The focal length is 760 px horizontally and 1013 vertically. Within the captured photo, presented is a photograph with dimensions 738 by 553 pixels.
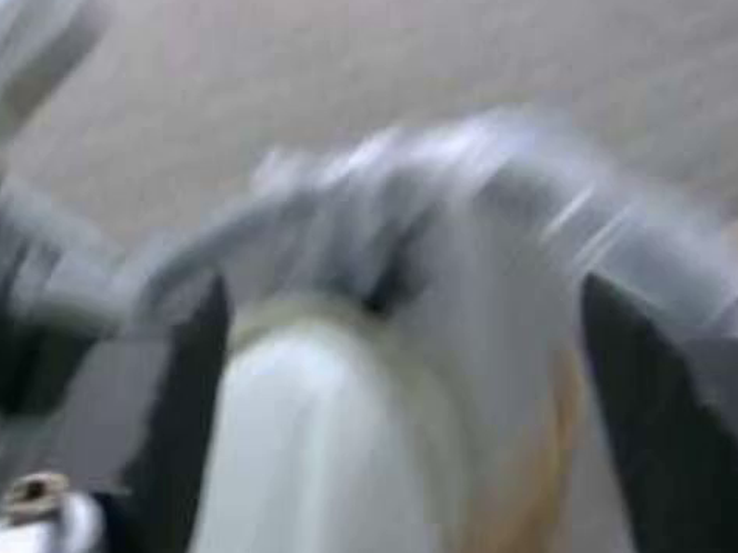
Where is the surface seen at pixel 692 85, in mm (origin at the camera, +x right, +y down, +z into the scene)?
(453, -200, 1080)

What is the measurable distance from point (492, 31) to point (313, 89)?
1.052ft

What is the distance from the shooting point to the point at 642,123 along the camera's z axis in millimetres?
1016

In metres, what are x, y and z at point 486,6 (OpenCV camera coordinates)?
(0.203, -0.353, 1.347)

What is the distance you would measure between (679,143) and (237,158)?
0.57 metres

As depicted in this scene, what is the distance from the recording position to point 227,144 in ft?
3.41

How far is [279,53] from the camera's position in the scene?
49.58 inches

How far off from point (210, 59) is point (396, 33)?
312mm

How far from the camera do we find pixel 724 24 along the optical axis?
1.23 meters

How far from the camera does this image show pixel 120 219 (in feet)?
3.02

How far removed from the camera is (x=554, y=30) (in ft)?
4.13

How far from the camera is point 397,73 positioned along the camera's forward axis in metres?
1.17

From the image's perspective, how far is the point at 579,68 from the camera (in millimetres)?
1147

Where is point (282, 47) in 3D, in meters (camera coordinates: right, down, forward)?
(-0.147, -0.288, 1.281)

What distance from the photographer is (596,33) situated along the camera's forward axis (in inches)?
48.71
